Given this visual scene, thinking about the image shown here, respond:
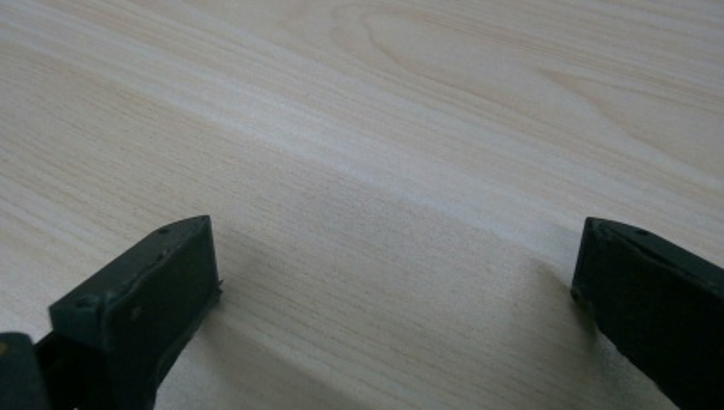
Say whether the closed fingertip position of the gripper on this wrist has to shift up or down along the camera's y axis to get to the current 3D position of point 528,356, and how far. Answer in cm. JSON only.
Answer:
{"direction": "down", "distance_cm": 3.0}

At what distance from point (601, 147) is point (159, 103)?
15.3 cm

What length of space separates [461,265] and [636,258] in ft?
0.138

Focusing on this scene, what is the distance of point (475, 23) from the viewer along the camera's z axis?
0.491ft

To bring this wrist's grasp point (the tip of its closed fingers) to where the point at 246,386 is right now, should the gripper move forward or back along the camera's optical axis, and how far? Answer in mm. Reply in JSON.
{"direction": "back", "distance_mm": 22}

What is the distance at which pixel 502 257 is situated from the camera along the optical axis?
0.105 metres

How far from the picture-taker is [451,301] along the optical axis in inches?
3.91

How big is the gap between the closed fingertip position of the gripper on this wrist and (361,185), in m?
0.017

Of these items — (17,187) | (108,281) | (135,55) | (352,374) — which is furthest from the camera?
(135,55)

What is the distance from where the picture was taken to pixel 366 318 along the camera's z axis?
0.320ft

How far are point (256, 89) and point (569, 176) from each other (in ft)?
0.360

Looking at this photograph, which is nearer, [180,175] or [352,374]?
[352,374]

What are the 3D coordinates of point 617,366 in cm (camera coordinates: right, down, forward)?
(6.4, 4.0, 9.2)

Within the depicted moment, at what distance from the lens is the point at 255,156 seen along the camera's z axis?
12.0 cm

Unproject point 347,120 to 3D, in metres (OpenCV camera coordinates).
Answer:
(-0.004, -0.029, 0.127)

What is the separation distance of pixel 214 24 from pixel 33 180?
0.280 ft

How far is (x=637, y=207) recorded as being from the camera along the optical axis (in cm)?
11.2

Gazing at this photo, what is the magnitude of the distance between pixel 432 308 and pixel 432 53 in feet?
0.316

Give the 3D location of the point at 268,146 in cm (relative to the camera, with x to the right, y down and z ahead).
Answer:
(-3.0, -2.0, 12.2)

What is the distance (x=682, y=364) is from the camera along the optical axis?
2.48 inches

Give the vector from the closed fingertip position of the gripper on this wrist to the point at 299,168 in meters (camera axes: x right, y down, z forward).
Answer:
(-0.028, -0.020, 0.006)

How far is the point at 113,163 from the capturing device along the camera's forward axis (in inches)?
4.69

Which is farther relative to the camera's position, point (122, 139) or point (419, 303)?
point (122, 139)

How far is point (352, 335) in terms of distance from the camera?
9.6 cm

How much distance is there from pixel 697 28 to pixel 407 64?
12.0 centimetres

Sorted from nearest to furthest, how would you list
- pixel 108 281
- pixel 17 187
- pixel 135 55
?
pixel 108 281 → pixel 17 187 → pixel 135 55

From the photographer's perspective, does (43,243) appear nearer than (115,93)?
Yes
